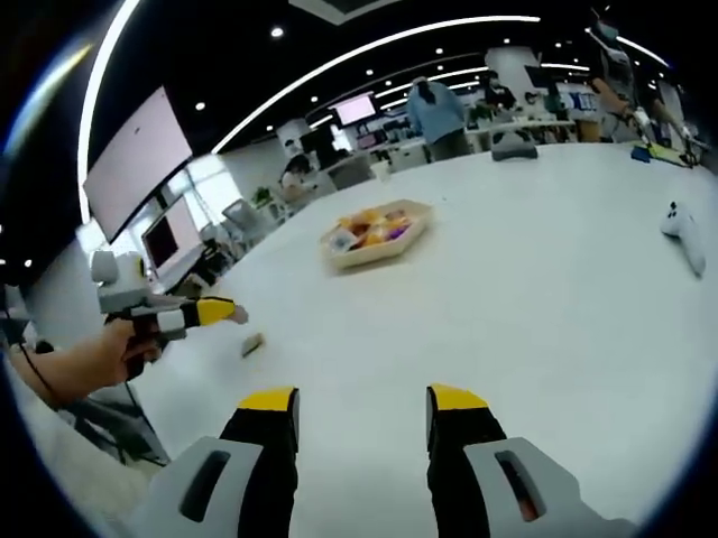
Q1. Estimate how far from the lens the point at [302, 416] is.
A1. Approximately 17.5 centimeters.

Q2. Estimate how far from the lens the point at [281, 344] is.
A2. Approximately 27.4 centimeters.

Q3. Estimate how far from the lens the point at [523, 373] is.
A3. Approximately 13.1 centimeters.

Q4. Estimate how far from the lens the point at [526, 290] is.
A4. Approximately 18.9 centimeters.

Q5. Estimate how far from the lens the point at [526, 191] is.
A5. Approximately 36.5 centimeters.

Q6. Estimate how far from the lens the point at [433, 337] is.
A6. Approximately 19.7 centimeters.

